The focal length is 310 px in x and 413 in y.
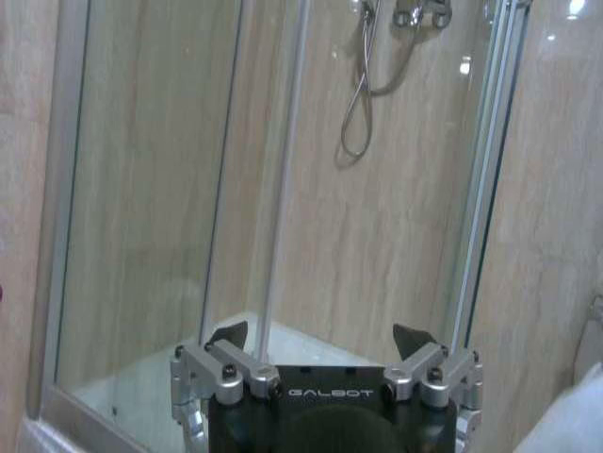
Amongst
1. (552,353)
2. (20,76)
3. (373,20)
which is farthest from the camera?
(373,20)

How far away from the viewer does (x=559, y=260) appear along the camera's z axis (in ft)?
3.246

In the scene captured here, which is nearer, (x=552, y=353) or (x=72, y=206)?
(x=72, y=206)

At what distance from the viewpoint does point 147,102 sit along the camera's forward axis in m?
0.716

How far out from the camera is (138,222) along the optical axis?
69.6cm

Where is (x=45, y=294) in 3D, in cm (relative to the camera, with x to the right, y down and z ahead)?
(-50.7, 9.6, 59.7)

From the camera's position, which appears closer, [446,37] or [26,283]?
[26,283]

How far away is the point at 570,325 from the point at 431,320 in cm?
40.6

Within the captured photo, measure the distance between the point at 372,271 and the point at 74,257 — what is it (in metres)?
0.903

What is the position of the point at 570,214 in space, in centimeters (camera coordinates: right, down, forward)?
(83.5, -3.4, 98.2)

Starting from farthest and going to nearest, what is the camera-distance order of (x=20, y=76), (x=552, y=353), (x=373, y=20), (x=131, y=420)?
1. (x=373, y=20)
2. (x=552, y=353)
3. (x=131, y=420)
4. (x=20, y=76)

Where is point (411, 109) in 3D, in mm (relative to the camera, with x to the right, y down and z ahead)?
(381, -326, 1130)

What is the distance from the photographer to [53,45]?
1.828ft

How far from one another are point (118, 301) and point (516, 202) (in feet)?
3.865

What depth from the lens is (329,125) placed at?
4.000ft

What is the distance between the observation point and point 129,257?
0.682 meters

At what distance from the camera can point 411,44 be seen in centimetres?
113.2

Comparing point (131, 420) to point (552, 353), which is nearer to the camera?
point (131, 420)

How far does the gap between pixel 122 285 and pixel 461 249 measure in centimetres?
75.0

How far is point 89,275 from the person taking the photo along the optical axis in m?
0.631

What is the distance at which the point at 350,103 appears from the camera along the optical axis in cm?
119.5

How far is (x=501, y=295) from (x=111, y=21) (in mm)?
1224

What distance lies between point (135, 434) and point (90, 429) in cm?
9.1
